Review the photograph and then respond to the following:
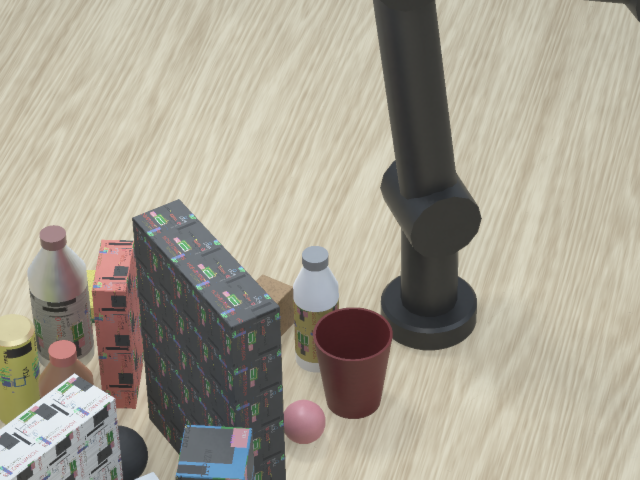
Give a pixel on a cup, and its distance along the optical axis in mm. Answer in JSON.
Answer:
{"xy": [353, 359], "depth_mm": 2737}

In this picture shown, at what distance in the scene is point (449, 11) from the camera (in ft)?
11.230

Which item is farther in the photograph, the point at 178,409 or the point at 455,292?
the point at 455,292

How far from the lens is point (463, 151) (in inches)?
125.35

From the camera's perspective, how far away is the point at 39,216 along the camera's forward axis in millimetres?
3097

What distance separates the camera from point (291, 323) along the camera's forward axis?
9.617 feet

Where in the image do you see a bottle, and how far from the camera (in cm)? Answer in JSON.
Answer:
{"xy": [312, 303], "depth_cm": 280.3}

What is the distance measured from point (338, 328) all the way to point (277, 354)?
269 mm

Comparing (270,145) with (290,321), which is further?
(270,145)

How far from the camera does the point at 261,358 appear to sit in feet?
8.335

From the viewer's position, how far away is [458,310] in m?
2.898

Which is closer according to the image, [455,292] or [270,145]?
[455,292]

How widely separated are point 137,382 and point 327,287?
9.76 inches

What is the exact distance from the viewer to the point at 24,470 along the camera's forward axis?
97.72 inches

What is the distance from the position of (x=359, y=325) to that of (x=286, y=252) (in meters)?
0.254

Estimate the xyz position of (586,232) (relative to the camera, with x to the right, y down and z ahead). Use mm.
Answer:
(331, -9, 3057)

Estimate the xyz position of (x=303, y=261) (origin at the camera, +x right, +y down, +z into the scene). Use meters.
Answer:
(-0.019, 0.024, 2.787)

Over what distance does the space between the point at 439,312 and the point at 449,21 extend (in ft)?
2.120

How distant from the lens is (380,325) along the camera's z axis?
2795 millimetres
